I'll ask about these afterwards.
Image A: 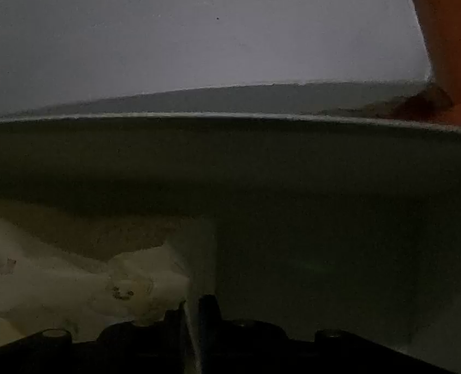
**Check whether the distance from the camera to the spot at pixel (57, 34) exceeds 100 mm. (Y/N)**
Y.

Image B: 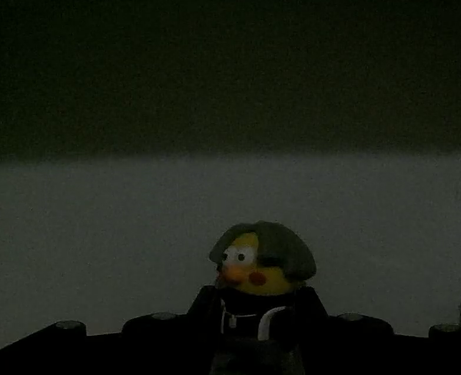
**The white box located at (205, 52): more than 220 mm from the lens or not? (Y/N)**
N.

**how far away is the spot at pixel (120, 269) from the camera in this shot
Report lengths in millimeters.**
I'd say 165 mm.

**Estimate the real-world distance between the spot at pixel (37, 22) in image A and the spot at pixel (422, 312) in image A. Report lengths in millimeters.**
Approximately 301 mm.

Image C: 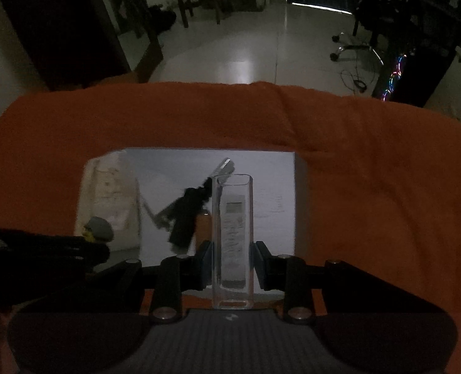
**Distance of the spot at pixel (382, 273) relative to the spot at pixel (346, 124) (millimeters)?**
305 mm

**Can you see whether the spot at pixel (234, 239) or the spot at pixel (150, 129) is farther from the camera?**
The spot at pixel (150, 129) sits farther back.

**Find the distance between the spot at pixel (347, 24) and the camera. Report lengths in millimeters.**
Somewhere near 1751 mm.

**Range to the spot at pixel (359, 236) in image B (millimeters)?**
It's 166 mm away.

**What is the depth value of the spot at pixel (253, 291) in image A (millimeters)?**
It's about 210 mm away.

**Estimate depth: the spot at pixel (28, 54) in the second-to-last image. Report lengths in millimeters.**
173 mm from the camera.

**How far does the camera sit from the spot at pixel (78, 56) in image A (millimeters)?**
About 234 mm from the camera.

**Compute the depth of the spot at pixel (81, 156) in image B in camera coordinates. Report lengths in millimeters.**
Maybe 170 mm.

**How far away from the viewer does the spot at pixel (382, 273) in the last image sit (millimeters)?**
Roughly 291 mm.

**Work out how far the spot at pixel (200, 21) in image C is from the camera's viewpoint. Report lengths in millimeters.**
The camera is 1835 mm from the spot at pixel (200, 21) in image C.

